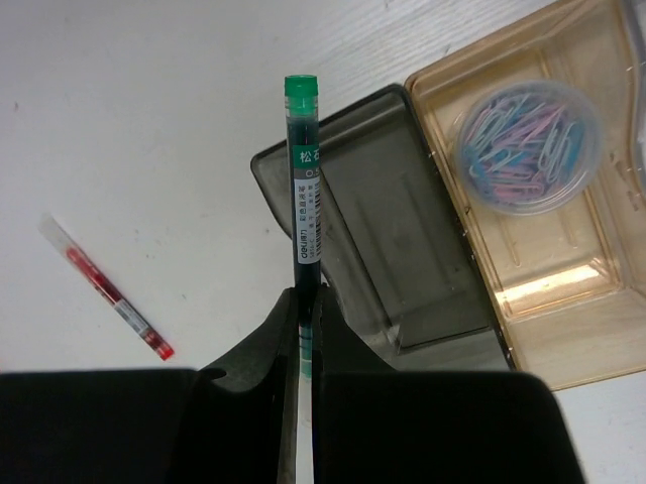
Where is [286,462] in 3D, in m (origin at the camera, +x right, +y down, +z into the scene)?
(-0.007, 0.040, 0.072)

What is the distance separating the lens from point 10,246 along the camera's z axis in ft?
1.06

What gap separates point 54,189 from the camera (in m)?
0.30

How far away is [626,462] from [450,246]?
0.19m

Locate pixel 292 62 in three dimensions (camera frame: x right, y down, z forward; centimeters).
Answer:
(-1.9, -10.9, 23.6)

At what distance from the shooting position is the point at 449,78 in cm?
21.1

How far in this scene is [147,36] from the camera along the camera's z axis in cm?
25.2

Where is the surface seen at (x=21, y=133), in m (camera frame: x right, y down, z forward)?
(-0.224, -0.082, 0.291)

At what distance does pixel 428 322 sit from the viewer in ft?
0.85

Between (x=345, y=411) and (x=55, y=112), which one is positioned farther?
(x=55, y=112)

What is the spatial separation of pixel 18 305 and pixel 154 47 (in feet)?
0.82

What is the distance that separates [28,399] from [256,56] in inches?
9.59

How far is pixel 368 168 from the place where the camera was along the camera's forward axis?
0.793 ft

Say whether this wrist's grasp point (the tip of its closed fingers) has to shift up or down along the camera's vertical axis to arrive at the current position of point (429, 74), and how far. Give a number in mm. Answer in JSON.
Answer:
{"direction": "up", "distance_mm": 90}

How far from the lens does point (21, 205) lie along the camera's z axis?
30.9 centimetres

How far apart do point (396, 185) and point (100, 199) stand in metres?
0.21

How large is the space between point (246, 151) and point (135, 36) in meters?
0.10

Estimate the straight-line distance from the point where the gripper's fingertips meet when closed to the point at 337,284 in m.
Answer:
0.12

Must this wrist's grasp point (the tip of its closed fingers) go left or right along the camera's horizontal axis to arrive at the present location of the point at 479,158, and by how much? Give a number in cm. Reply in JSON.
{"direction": "right", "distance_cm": 7.5}

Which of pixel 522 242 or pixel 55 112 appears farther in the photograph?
pixel 55 112

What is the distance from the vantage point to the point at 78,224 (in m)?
0.30

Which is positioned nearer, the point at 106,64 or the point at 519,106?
the point at 519,106

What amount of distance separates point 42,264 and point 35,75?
5.69 inches

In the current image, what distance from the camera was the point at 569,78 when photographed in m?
0.20

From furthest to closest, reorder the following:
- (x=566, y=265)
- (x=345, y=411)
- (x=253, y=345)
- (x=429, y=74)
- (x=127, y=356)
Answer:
1. (x=127, y=356)
2. (x=566, y=265)
3. (x=429, y=74)
4. (x=253, y=345)
5. (x=345, y=411)

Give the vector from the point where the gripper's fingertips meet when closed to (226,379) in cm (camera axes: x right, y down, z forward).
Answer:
(-1.2, 0.4, -8.1)

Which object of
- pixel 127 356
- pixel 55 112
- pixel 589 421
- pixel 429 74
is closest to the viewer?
pixel 429 74
